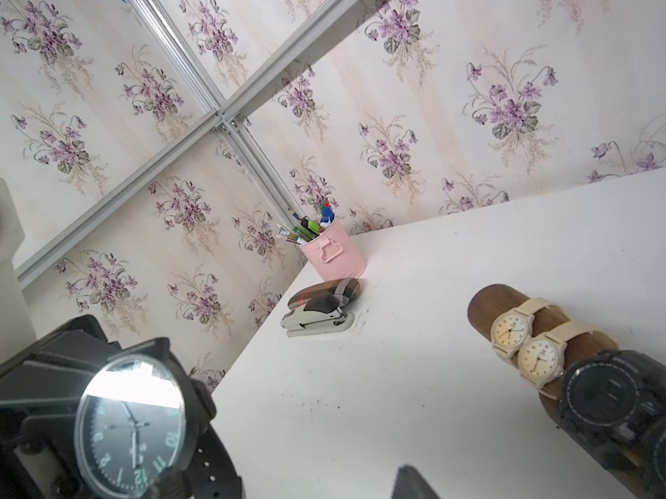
Question: For someone facing the camera, would it be right to tell them the black watch near (614, 386) is on their right compared to the cream watch near (513, 328)?
(1) yes (2) no
Answer: (2) no

Question: If the black watch near (614, 386) were removed, would the number of items to the right of the gripper, from the camera's view, go down?
(1) no (2) yes
Answer: (2) yes

